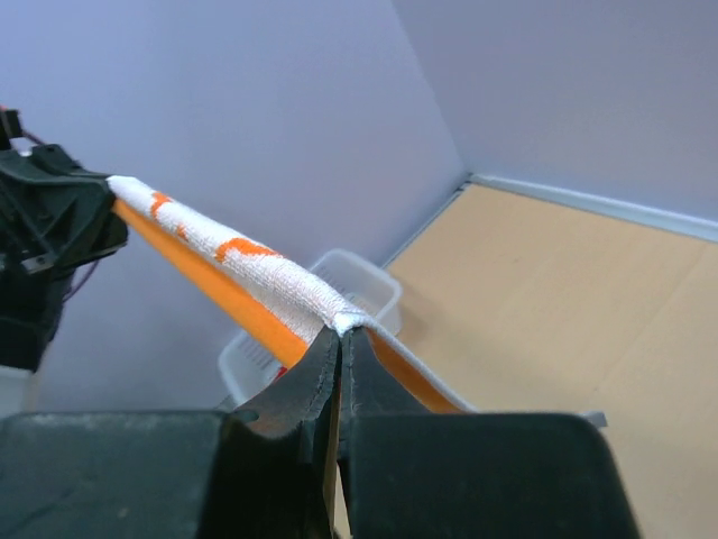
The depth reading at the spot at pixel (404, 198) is 1.082m.
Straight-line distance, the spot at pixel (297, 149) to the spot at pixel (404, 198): 0.308m.
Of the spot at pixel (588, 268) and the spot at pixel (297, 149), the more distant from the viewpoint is the spot at pixel (297, 149).
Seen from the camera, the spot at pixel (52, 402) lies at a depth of 0.795m.
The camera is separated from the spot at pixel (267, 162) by 0.866m.
